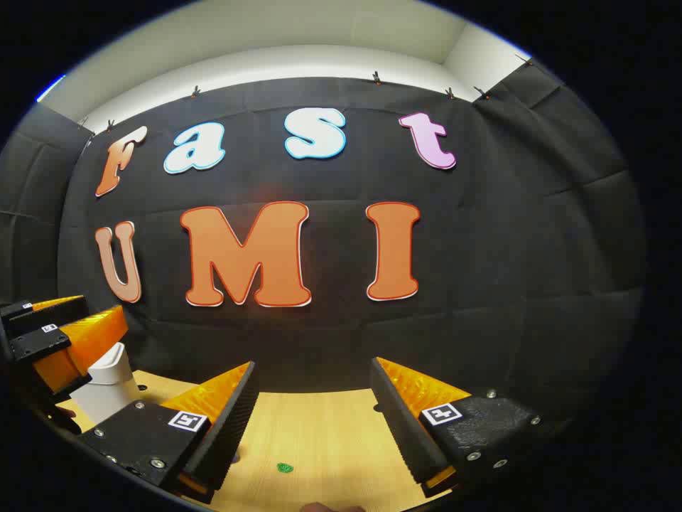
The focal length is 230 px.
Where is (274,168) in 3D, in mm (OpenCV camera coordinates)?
(-170, -270, 550)

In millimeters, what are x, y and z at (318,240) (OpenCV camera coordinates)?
(-53, -43, 539)

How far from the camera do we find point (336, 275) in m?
0.544

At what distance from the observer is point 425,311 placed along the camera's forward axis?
0.584m

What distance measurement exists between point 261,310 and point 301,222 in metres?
0.262

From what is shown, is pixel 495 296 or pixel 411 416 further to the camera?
pixel 495 296

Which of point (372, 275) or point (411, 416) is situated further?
point (372, 275)

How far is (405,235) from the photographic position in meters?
0.575

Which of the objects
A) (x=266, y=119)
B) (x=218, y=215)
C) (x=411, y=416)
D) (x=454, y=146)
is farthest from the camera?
(x=454, y=146)

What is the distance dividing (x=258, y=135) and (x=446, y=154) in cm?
60.6

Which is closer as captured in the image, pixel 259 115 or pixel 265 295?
pixel 265 295

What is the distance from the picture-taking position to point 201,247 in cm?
49.5

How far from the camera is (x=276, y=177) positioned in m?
0.546

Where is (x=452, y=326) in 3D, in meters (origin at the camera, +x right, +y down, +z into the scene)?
(0.345, 0.234, 0.601)

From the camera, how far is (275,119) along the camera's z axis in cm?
58.0

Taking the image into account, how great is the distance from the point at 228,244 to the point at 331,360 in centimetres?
43.8

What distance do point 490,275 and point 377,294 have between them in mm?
407

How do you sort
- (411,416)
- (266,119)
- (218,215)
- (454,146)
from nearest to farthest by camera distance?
1. (411,416)
2. (218,215)
3. (266,119)
4. (454,146)

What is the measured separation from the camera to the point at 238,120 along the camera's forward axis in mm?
570

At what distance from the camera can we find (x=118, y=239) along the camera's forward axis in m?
0.451

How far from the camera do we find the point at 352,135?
595 millimetres

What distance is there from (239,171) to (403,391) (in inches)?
25.20

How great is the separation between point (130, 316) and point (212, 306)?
0.341 metres
